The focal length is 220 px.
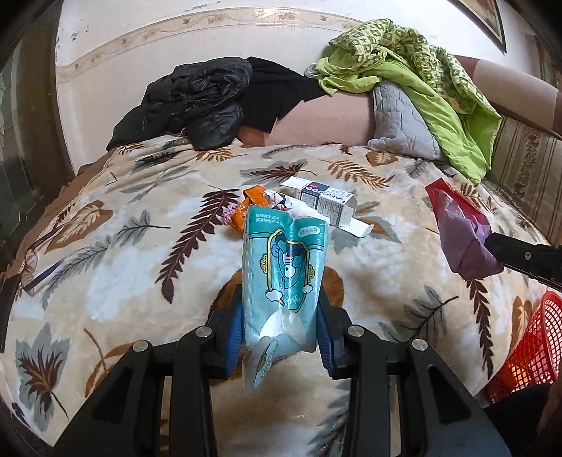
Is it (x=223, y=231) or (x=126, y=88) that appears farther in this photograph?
(x=126, y=88)

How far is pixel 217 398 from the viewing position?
11.9 centimetres

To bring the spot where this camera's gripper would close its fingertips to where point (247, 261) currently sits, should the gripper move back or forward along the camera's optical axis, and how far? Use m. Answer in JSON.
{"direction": "back", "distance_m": 0.027}

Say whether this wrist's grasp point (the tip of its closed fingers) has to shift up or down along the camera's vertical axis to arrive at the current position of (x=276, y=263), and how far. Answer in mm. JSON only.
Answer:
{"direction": "up", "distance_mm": 21}

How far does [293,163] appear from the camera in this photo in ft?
1.538

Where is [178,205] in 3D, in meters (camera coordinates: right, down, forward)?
(-0.160, -0.046, 0.311)

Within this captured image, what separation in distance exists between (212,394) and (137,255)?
0.189m

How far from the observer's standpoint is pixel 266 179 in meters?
0.406

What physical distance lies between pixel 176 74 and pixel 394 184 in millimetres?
755

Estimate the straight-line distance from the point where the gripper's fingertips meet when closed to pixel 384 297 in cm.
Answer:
12.5

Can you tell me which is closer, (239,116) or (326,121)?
(239,116)

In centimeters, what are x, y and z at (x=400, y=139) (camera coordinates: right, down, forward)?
(36.9, -29.3, 54.4)

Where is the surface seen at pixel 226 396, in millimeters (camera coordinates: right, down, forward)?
(-39, 117, 121)

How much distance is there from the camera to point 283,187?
0.325 metres

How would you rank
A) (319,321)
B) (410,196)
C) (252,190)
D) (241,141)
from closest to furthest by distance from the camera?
(319,321) → (252,190) → (410,196) → (241,141)

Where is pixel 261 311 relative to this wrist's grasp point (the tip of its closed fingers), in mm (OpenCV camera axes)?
(-8, 1, -36)

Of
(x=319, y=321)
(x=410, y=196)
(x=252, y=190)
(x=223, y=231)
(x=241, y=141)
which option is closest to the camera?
(x=319, y=321)

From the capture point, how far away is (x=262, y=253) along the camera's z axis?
0.343 ft

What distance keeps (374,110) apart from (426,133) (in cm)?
20.0

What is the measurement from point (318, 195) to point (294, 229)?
0.634ft

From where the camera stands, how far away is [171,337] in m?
0.153

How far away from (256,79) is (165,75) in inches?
17.05

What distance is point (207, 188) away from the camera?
14.39 inches

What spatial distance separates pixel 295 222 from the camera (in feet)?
0.370

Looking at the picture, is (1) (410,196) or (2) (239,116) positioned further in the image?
(2) (239,116)

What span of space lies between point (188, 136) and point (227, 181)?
0.958 ft

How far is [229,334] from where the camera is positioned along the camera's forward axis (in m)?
0.078
